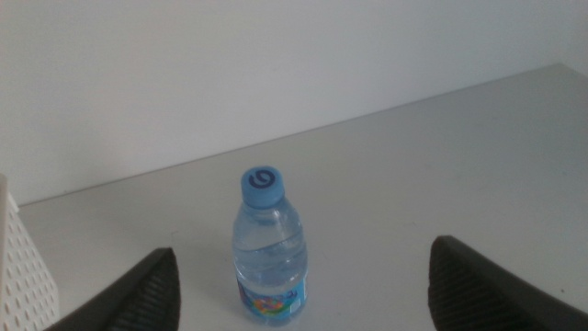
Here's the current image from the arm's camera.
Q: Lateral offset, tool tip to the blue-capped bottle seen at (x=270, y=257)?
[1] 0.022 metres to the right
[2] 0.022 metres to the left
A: 2
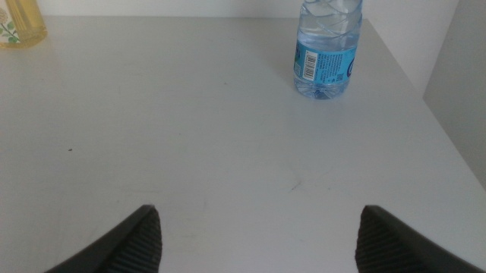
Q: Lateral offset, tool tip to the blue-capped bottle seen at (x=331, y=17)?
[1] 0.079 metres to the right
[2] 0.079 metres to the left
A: 1
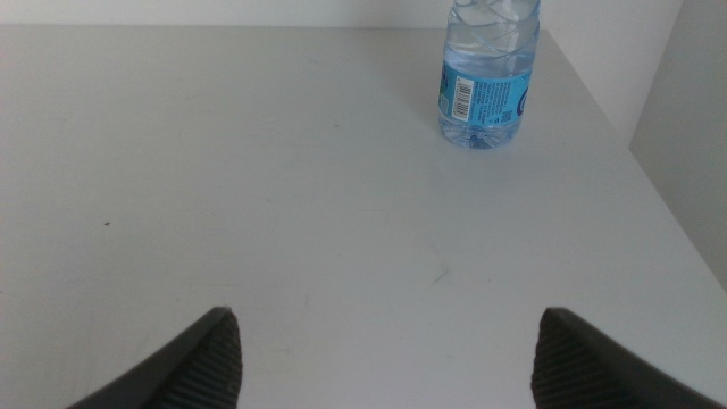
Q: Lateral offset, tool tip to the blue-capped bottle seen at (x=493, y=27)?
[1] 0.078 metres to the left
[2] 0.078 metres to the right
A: 2
